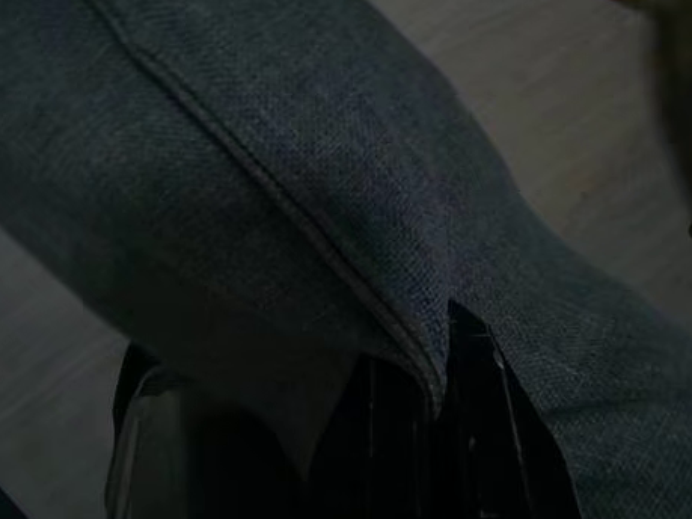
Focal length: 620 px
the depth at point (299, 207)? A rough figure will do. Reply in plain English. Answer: Roughly 3 inches.
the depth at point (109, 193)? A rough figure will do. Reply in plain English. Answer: Roughly 4 inches.
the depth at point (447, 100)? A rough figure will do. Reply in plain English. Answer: Roughly 5 inches.
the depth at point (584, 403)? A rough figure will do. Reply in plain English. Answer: Roughly 4 inches.
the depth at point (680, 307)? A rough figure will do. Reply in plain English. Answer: Roughly 33 inches.
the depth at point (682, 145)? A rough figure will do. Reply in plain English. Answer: Roughly 33 inches.
